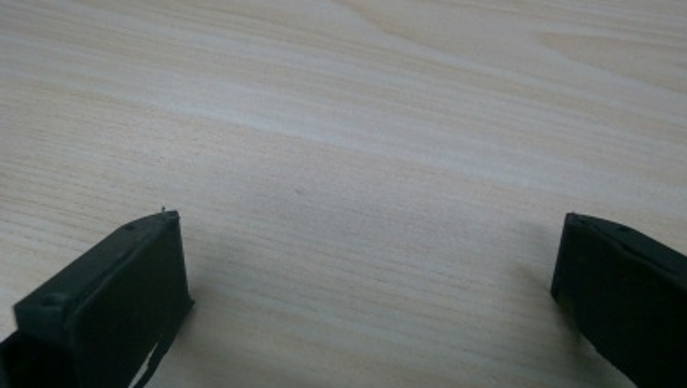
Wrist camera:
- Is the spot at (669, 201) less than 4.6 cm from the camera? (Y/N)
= N
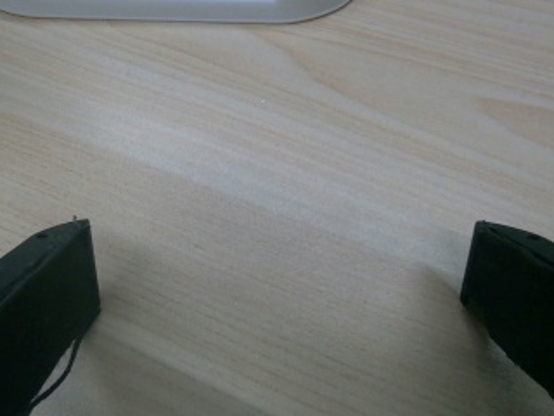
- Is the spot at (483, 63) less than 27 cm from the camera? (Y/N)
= Y
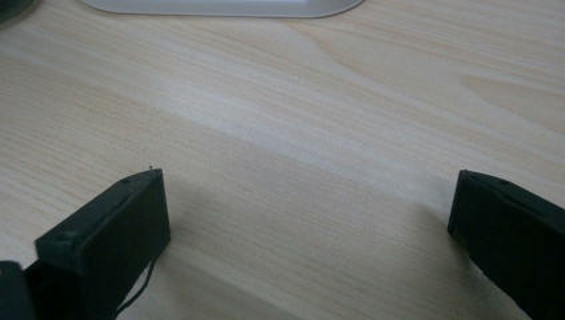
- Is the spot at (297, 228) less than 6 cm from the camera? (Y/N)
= N
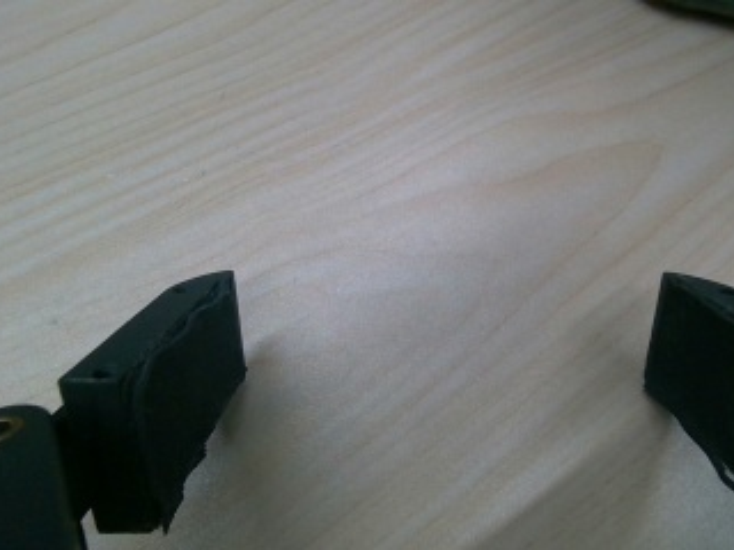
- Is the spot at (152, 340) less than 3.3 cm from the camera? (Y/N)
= N
